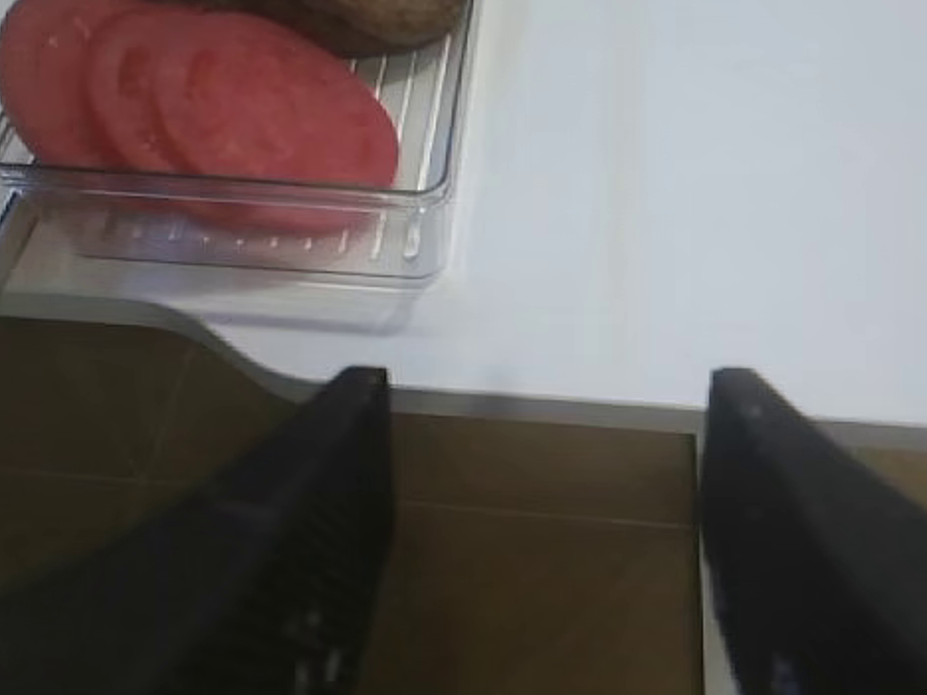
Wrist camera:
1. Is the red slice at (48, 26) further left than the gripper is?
Yes.
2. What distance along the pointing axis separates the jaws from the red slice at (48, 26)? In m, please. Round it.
0.19m.
